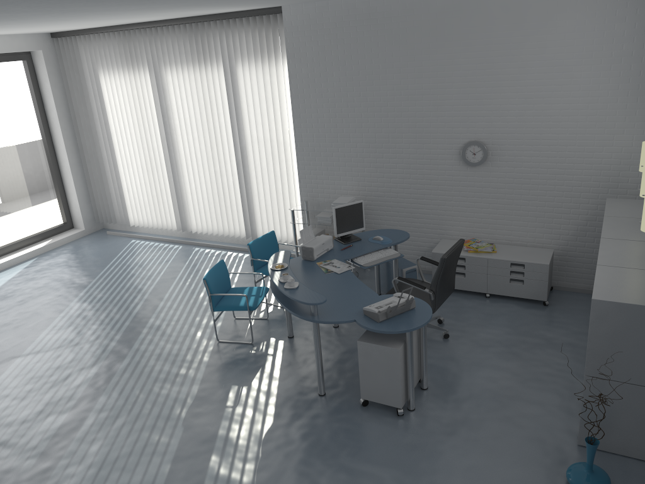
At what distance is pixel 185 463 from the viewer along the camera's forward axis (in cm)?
408

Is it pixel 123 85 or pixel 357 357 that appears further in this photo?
pixel 123 85

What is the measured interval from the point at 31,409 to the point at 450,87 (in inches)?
202

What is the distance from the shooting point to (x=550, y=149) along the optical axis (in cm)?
574

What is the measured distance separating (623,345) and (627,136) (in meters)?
2.69

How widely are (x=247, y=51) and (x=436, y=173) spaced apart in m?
2.84

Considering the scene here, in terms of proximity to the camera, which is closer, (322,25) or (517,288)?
(517,288)

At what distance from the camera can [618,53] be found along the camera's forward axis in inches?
204

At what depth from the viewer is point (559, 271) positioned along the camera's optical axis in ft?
20.1

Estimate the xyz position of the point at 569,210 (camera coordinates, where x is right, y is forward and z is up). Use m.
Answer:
(2.59, 5.87, 0.33)

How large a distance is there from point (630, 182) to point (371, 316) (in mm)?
3140

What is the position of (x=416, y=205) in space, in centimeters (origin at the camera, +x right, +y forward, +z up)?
(112, 665, 43)

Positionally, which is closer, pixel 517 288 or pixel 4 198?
pixel 517 288

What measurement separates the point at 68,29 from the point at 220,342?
521cm

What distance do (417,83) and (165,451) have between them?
4.44m

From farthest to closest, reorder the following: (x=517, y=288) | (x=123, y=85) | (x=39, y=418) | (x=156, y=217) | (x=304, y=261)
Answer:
(x=156, y=217) > (x=123, y=85) > (x=517, y=288) > (x=304, y=261) > (x=39, y=418)

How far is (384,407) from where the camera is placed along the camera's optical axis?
4499mm

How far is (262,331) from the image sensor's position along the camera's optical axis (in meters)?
5.84

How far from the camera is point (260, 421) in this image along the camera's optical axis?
14.6 feet

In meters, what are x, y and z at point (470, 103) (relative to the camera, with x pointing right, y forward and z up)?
(1.58, 5.96, 1.47)

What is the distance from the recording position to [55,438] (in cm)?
446

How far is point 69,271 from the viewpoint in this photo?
7.91 m

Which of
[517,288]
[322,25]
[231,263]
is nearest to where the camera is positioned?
[517,288]
